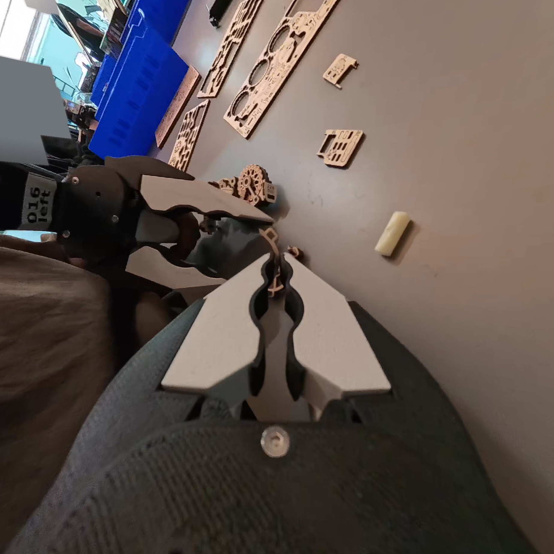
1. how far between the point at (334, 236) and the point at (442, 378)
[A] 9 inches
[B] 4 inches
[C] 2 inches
[B]
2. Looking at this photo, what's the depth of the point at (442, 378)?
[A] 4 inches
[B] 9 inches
[A]
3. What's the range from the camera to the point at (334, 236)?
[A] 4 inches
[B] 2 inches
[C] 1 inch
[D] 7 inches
[D]
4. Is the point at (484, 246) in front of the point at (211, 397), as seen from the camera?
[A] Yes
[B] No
[B]
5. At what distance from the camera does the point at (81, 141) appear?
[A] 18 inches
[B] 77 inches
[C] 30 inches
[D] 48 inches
[D]
